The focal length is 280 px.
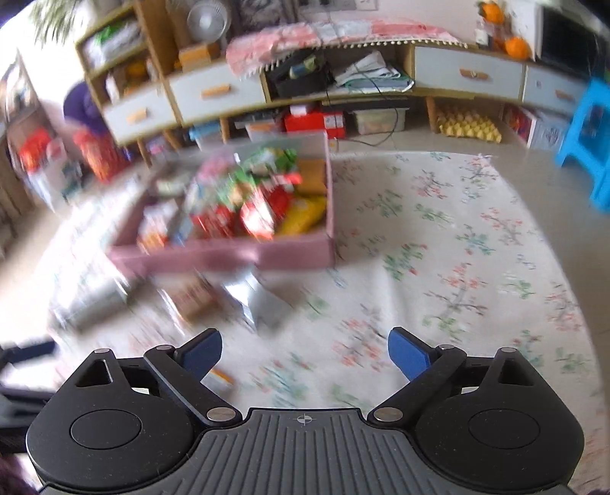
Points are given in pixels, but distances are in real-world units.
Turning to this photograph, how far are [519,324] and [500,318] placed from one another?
0.021 m

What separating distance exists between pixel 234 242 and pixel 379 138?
957 mm

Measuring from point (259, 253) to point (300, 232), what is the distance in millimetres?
54

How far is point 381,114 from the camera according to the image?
95.7cm

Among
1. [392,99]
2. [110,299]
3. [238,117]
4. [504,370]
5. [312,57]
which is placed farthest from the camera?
[238,117]

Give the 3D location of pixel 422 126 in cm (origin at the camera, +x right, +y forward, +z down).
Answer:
(49.4, 103.5, -57.8)

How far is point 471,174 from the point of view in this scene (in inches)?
12.82

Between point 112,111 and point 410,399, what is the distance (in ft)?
4.643

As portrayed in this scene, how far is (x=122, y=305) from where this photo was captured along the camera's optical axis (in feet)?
0.894

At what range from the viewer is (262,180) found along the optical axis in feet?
0.996

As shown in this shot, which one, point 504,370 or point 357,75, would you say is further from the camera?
point 357,75

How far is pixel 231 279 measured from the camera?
10.79 inches

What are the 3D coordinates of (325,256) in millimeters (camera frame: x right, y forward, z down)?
(17, 251, -5)

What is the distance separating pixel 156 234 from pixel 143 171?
3.918 ft

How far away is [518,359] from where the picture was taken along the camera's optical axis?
0.231ft

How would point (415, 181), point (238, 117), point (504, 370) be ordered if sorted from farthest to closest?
point (238, 117) → point (415, 181) → point (504, 370)

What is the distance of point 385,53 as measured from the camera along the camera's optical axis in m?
0.860

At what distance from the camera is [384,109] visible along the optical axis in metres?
0.925

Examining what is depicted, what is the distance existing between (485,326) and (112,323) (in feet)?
1.219

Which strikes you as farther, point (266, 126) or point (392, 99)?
point (266, 126)

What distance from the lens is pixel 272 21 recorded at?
33.64 inches

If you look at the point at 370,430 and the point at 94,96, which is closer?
the point at 370,430

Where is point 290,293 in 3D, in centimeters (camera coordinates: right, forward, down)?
(-1.4, 25.6, 2.8)
